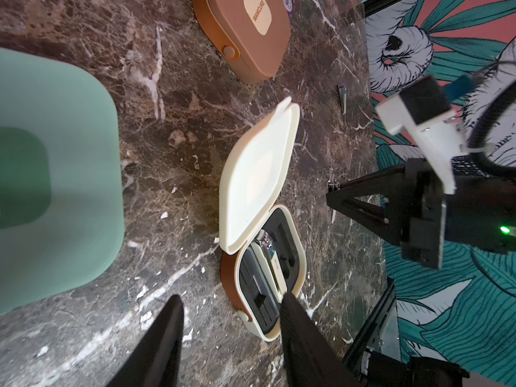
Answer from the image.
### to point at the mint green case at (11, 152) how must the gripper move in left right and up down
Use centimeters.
left: 9.5 centimeters and up: 5.0 centimeters

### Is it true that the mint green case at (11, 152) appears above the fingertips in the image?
yes

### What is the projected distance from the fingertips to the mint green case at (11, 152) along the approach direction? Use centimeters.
3.2 centimeters

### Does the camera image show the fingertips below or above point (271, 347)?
above

